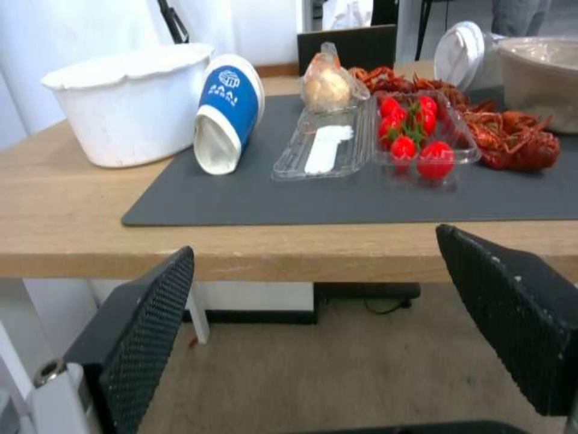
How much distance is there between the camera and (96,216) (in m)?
0.33

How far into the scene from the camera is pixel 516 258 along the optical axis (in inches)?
3.45

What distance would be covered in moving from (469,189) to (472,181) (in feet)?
0.05

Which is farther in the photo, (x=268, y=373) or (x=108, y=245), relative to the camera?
(x=268, y=373)

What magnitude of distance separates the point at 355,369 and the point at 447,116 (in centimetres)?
80.5

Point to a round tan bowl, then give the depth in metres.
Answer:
[542, 78], 0.330 metres

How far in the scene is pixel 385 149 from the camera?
359 mm

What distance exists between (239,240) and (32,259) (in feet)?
0.73

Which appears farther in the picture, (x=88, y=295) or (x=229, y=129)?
(x=88, y=295)

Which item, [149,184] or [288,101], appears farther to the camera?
[288,101]

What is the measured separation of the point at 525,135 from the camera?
288mm

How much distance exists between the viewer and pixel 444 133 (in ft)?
1.16

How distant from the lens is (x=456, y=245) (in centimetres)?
10.7

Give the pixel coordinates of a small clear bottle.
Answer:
(460, 55)

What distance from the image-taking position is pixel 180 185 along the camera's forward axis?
0.36 meters

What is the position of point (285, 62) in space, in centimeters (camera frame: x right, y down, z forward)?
(-0.7, -31.2, 77.8)

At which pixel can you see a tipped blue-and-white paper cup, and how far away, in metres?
(229, 111), 0.351 metres

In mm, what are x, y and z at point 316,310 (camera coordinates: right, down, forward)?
(115, 274, 1183)

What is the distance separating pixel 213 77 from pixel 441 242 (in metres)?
0.33

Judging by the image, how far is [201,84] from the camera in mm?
416
